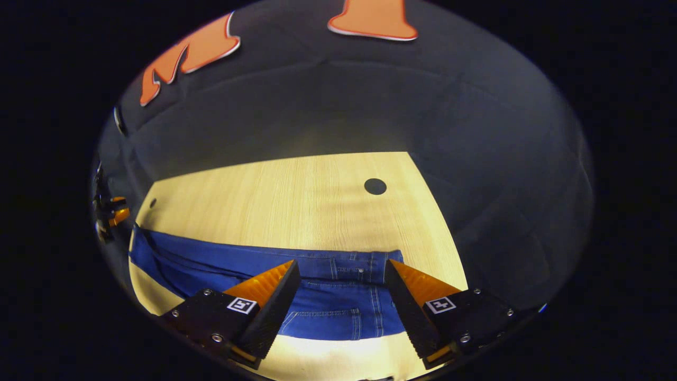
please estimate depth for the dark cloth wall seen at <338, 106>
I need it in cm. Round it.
~34 cm
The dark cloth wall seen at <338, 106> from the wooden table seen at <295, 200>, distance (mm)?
~259 mm
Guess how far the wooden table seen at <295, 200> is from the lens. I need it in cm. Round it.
~34 cm
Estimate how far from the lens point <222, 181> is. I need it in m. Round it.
~0.41 m
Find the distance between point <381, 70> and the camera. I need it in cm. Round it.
~26 cm
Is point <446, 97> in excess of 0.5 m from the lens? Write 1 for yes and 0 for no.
0
